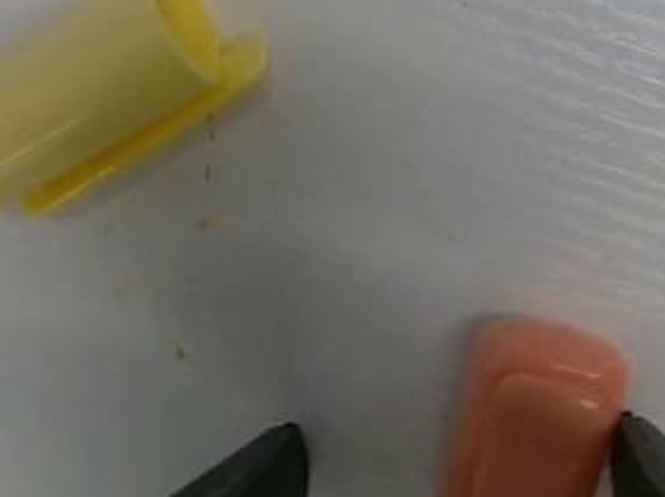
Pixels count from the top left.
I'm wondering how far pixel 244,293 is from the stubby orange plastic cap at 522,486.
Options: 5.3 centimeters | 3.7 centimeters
5.3 centimeters
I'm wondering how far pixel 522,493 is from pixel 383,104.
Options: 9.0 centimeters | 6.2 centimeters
6.2 centimeters
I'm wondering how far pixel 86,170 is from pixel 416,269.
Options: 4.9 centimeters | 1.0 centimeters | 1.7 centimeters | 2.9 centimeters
4.9 centimeters
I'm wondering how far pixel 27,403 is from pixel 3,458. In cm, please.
1.1 centimeters
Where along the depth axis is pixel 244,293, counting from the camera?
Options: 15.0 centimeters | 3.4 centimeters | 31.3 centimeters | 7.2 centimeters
15.0 centimeters
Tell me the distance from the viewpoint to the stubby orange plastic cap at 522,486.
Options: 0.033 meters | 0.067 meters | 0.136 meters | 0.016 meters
0.136 meters
